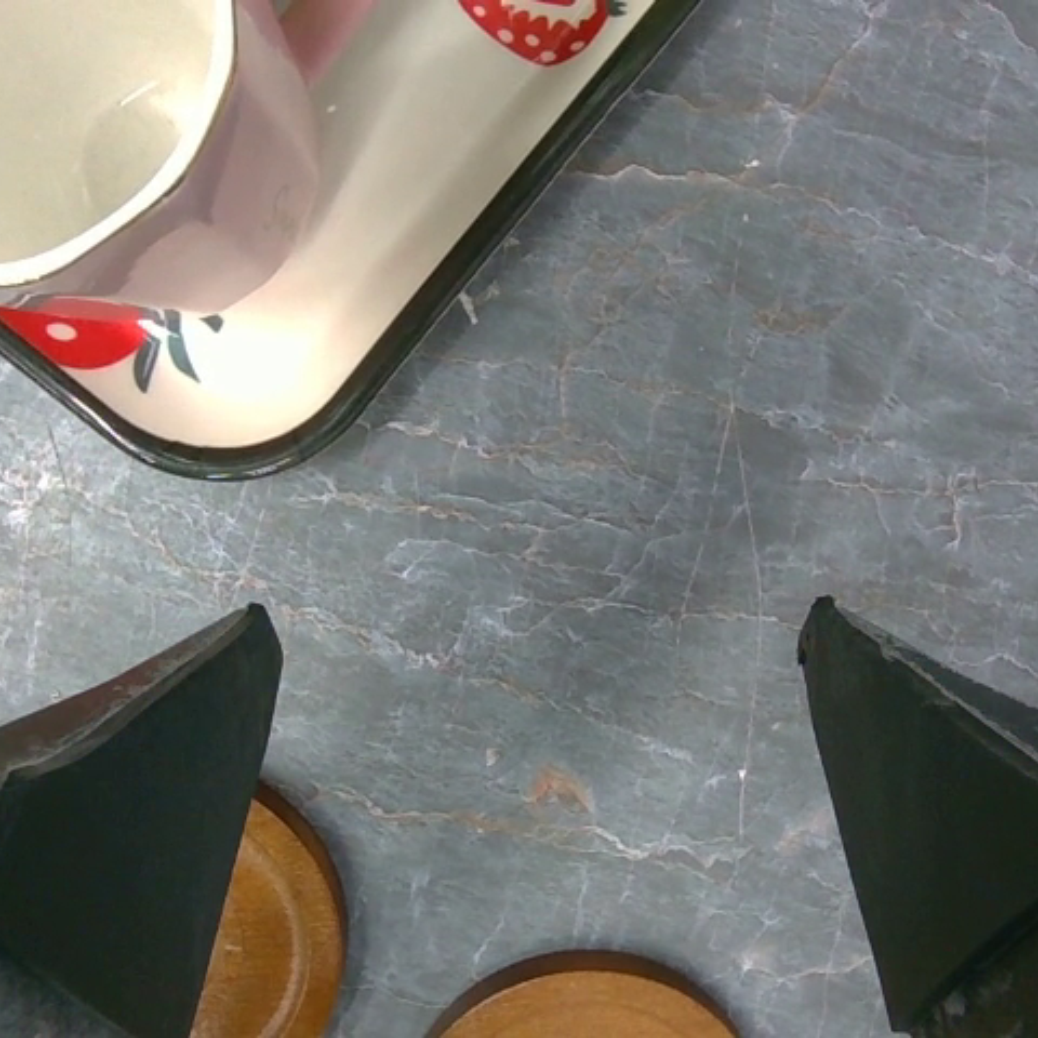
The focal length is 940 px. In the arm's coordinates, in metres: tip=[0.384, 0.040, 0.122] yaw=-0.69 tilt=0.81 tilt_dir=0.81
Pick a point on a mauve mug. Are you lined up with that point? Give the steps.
Mauve mug: pixel (29, 152)
Going straight down, the gripper lands at: (516, 549)
Error right in the picture ≈ -0.107 m
Error up in the picture ≈ 0.093 m
Picture right, in the arm's axes = (cos(yaw), sin(yaw)) = (cos(-0.69), sin(-0.69)) = (0.771, -0.637)
Picture up, in the arm's axes = (-sin(yaw), cos(yaw)) = (0.637, 0.771)
Move = error right × picture right + error up × picture up = -0.107 × (0.771, -0.637) + 0.093 × (0.637, 0.771) = (-0.023, 0.140) m
Target = tip + move = (0.384, 0.040) + (-0.023, 0.140) = (0.361, 0.180) m
Distance to move = √((-0.023)² + 0.140²) = 0.142 m
Lined up (within 0.02 m)? 0.142 ≥ 0.02, so no
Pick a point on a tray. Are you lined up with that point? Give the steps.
Tray: pixel (461, 113)
Going straight down, the gripper lands at: (516, 549)
Error right in the picture ≈ -0.014 m
Error up in the picture ≈ 0.116 m
Picture right, in the arm's axes = (cos(yaw), sin(yaw)) = (cos(-0.69), sin(-0.69)) = (0.771, -0.637)
Picture up, in the arm's axes = (-sin(yaw), cos(yaw)) = (0.637, 0.771)
Move = error right × picture right + error up × picture up = -0.014 × (0.771, -0.637) + 0.116 × (0.637, 0.771) = (0.063, 0.098) m
Target = tip + move = (0.384, 0.040) + (0.063, 0.098) = (0.447, 0.138) m
Distance to move = √(0.063² + 0.098²) = 0.117 m
Lined up (within 0.02 m)? 0.117 ≥ 0.02, so no
